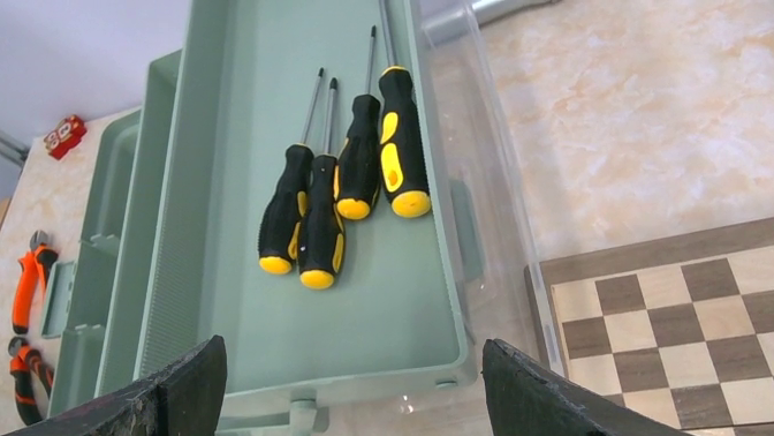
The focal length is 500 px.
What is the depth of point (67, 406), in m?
0.47
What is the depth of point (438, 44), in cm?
57.8
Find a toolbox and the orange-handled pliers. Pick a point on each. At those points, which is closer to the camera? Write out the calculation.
Toolbox: at (367, 343), depth ≈ 25.3 cm
Orange-handled pliers: at (38, 260), depth ≈ 69.4 cm
Comparison: 25.3 < 69.4
Closer to the camera: toolbox
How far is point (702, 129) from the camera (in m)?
0.43
